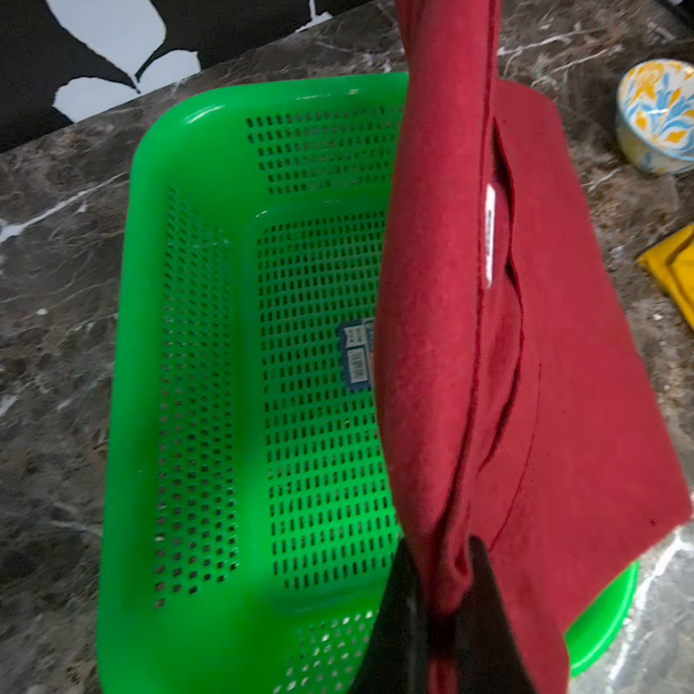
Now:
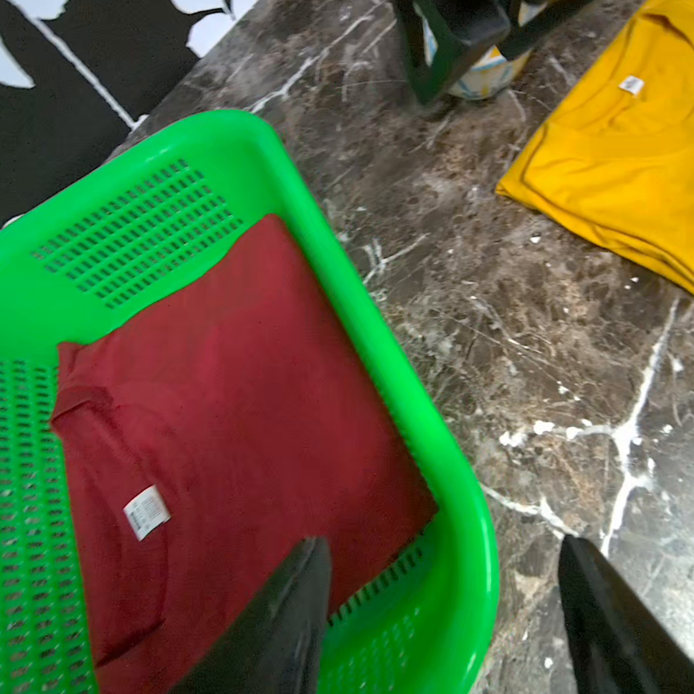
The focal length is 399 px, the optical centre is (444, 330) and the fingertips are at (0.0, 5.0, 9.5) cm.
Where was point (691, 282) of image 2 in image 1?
out of view
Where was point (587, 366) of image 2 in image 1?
[670, 440]
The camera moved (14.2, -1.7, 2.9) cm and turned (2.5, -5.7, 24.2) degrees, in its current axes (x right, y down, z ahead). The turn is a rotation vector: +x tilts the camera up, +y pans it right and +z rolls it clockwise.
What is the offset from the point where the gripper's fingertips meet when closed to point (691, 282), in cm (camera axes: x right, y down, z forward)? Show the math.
Match in image 1: out of view, so can't triangulate
Depth: about 27.9 cm
Right of the camera: about 17.4 cm
Down from the camera: about -3.1 cm
From the fingertips = (right, down, depth) - fingertips = (17.4, -3.1, 27.9) - (0.0, 5.0, 9.5) = (17.4, -8.1, 18.4) cm
Would closing now pinch that exact spot? no
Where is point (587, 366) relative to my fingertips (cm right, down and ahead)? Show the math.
Match in image 1: (670, 440)
Lens distortion: small
With the camera's turn undone = (670, 440) rotated by (-2.5, 5.7, -24.2) degrees = (759, 347)
Shift in x = 759 - 587 = 172 px
Pixels from centre = 759 - 444 = 315 px
Depth = (focal length * move right - pixels from centre * move ahead) / shift = (399 * 14.2 - 315 * 2.9) / 172 = (5665.8 - 913.5) / 172 = 4752.3 / 172 = 27.6 cm
Right of the camera = (x - centre x) * depth / focal length = (587 - 444) * 27.6 / 399 = 9.9 cm
Down from the camera = (y - centre y) * depth / focal length = (366 - 330) * 27.6 / 399 = 2.5 cm
From the fingertips = (right, down, depth) - fingertips = (9.9, 2.5, 27.6) - (0.0, 5.0, 9.5) = (9.9, -2.5, 18.1) cm
Would closing now pinch that exact spot? no
